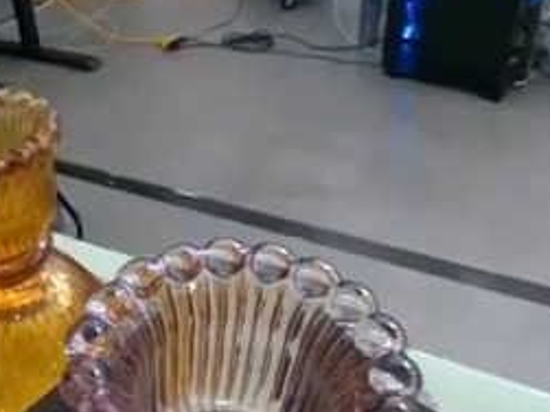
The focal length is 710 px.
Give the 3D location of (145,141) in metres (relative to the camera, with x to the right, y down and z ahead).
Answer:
(-0.444, -0.219, 2.401)

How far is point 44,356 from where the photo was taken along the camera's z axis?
0.157m

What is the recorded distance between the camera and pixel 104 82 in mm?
2814

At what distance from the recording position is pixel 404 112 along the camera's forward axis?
2518 millimetres

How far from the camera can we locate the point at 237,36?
3.146 m

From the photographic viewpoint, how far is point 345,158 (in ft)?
7.454

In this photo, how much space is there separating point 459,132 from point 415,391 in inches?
94.09

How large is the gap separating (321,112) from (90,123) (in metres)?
0.812

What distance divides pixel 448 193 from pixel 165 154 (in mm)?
871

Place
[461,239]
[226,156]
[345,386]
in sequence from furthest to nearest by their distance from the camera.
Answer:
[226,156]
[461,239]
[345,386]

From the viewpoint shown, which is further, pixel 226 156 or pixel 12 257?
pixel 226 156

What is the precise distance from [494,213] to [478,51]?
30.47 inches

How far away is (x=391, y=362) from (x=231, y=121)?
2.436 meters

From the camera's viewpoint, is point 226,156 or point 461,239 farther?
point 226,156

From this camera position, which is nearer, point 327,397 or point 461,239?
point 327,397

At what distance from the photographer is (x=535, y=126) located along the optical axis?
2419 millimetres

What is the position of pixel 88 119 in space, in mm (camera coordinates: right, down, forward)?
(-680, -315, 2542)

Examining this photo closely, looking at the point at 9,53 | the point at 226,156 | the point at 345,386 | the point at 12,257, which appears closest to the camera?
the point at 345,386

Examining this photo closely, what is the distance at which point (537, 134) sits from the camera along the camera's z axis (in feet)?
7.799

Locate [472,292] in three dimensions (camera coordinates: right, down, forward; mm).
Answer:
(450, 206, 1742)

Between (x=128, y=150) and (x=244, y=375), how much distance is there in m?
2.316

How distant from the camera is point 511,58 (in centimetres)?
252.7

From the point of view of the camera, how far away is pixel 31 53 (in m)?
3.043
